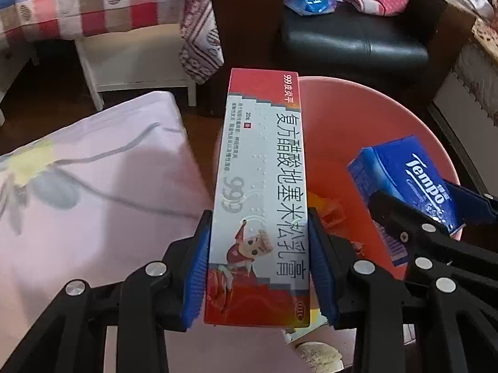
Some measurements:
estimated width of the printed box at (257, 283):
3.8 centimeters
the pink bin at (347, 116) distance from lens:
30.9 centimeters
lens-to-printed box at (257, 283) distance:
9.5 centimeters
